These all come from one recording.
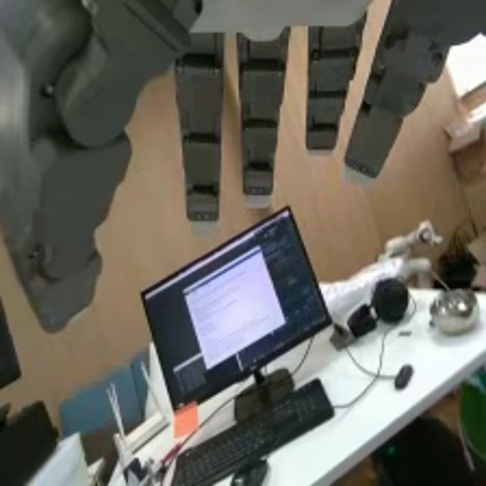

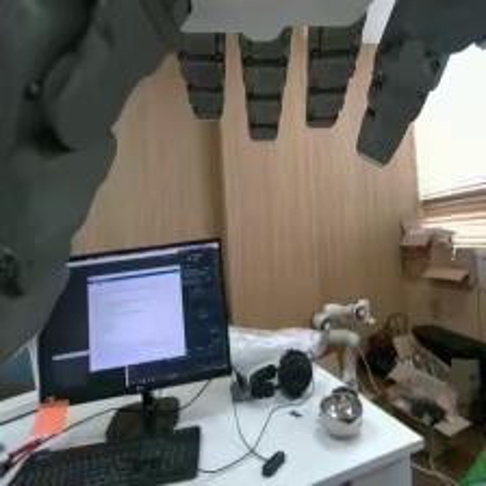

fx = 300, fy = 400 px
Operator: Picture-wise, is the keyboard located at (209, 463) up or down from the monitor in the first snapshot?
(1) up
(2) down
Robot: (2)
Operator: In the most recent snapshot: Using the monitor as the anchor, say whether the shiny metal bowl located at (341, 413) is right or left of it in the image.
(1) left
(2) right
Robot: (2)
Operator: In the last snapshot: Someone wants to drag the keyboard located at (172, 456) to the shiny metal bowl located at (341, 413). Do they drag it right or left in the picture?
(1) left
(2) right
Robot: (2)
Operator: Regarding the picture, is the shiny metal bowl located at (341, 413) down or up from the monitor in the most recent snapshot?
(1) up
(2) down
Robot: (2)
